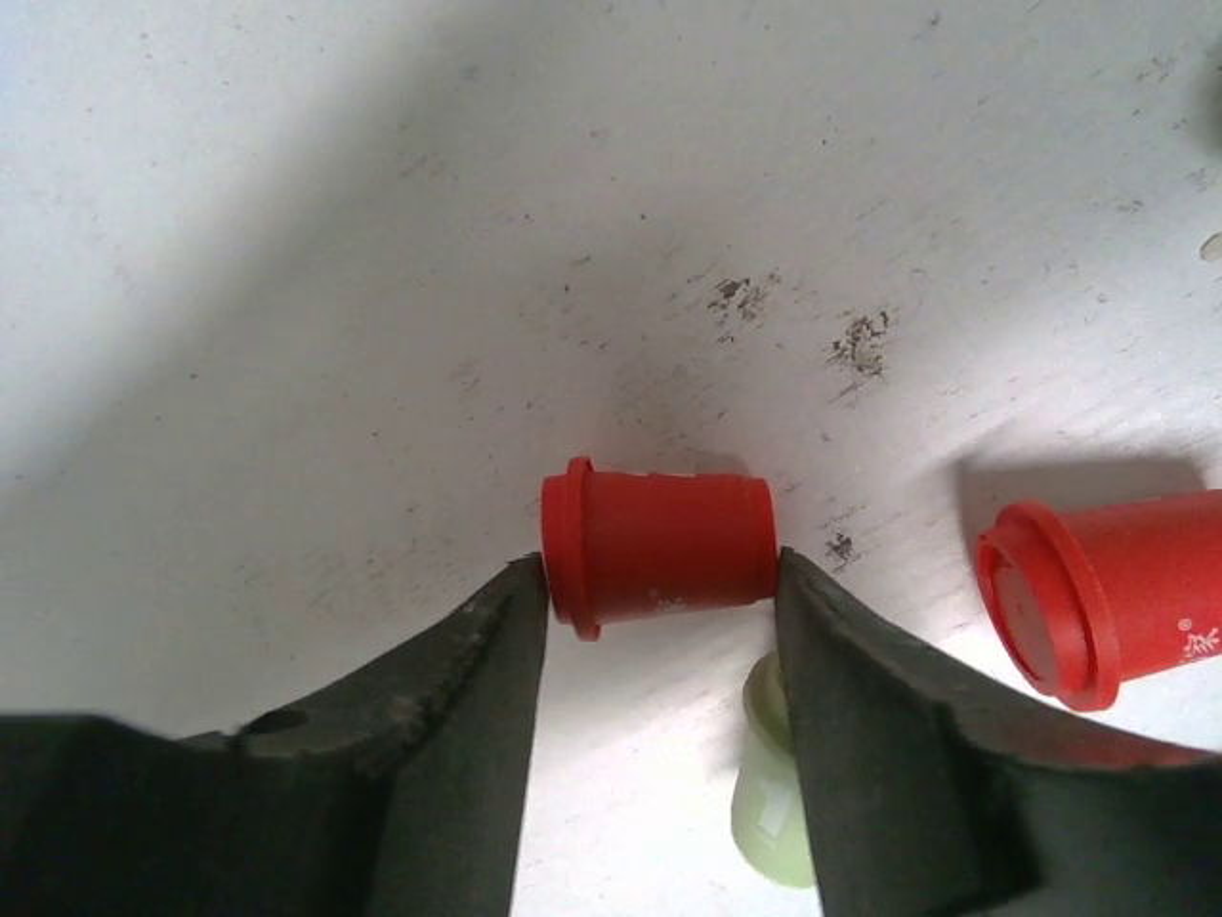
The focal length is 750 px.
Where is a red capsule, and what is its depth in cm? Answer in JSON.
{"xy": [665, 547], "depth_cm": 13.0}
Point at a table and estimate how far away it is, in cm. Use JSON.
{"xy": [287, 289], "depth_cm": 17.3}
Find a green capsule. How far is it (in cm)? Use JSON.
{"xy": [774, 824], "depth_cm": 14.4}
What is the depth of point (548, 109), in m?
0.15
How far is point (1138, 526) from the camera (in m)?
0.12
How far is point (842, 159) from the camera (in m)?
0.14
